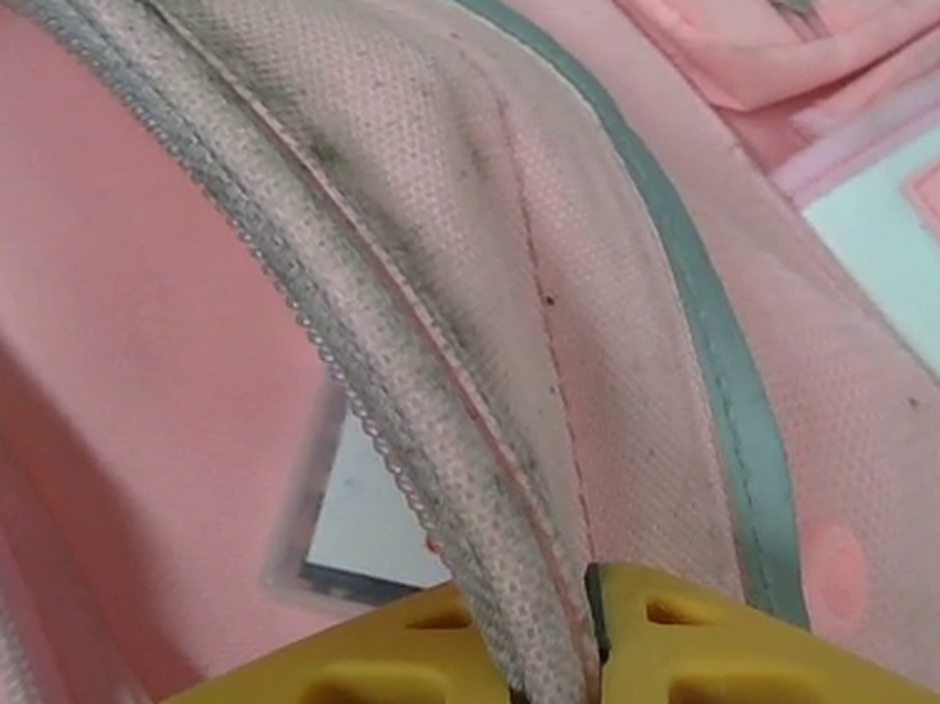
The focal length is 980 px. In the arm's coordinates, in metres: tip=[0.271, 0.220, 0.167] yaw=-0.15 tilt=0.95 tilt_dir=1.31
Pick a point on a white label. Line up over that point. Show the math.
White label: at (376, 528)
Going straight down, the gripper lands at: (565, 613)
Error right in the image ≈ -0.021 m
Error up in the image ≈ 0.022 m
Image right, in the arm's axes = (cos(yaw), sin(yaw)) = (cos(-0.15), sin(-0.15)) = (0.989, -0.149)
Image up, in the arm's axes = (-sin(yaw), cos(yaw)) = (0.149, 0.989)
Move = error right × image right + error up × image up = -0.021 × (0.989, -0.149) + 0.022 × (0.149, 0.989) = (-0.017, 0.025) m
Goal = tip + move = (0.271, 0.220) + (-0.017, 0.025) = (0.254, 0.245) m
Distance to move = √((-0.017)² + 0.025²) = 0.030 m
Already lined up (within 0.02 m)? 0.030 ≥ 0.02, so no
